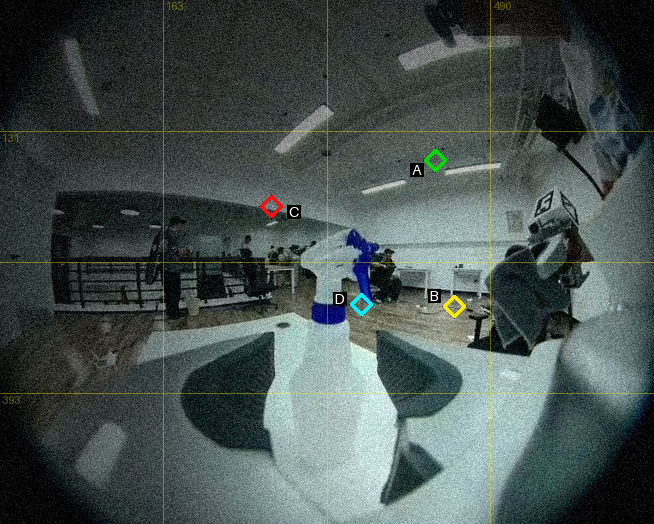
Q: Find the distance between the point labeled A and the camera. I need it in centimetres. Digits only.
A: 260
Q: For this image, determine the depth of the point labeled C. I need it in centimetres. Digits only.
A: 334
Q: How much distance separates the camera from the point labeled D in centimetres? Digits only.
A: 295
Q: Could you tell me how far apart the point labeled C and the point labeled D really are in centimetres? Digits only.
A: 291
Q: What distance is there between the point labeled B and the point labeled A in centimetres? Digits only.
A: 313
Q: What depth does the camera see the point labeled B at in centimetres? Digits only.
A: 253
